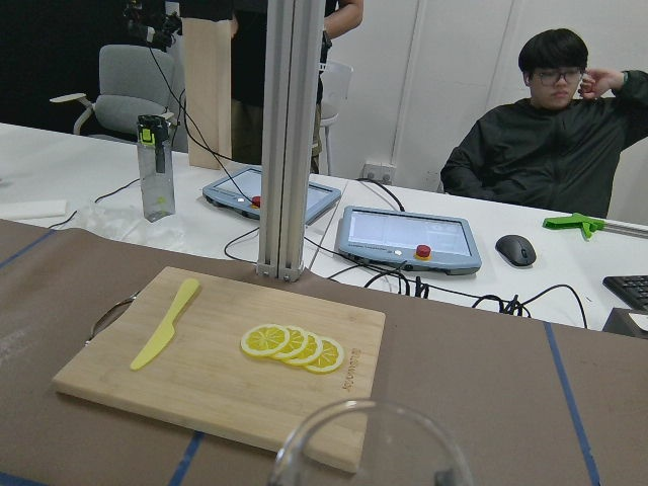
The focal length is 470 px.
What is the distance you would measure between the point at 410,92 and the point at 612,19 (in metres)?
0.950

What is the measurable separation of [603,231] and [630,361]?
2.310ft

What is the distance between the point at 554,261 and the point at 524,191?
542 millimetres

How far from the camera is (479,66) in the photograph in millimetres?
2313

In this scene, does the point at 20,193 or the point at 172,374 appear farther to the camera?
the point at 20,193

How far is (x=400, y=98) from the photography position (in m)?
2.460

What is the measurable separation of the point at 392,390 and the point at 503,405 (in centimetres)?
13.0

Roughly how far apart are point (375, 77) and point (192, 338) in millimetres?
2147

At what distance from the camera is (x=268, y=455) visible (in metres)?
0.460

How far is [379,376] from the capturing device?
0.566 metres

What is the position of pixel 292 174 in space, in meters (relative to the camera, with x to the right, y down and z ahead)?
(-0.044, -0.089, 0.626)

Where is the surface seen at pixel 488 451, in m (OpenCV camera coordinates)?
(0.170, 0.219, 0.487)

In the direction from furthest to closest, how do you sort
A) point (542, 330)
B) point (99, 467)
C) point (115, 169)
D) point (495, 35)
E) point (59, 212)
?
point (495, 35), point (115, 169), point (59, 212), point (542, 330), point (99, 467)

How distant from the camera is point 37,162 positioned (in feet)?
4.220

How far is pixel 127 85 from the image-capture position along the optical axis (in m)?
2.378

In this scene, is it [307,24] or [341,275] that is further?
[341,275]

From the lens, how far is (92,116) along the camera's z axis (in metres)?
2.470

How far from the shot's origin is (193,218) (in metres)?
1.088

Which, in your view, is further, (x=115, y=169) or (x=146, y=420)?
(x=115, y=169)

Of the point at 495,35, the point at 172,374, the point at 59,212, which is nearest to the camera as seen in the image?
the point at 172,374

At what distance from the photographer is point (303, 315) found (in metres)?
0.624

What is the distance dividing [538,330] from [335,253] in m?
0.447

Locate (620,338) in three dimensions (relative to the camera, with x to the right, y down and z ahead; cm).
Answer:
(42.2, 13.9, 66.8)
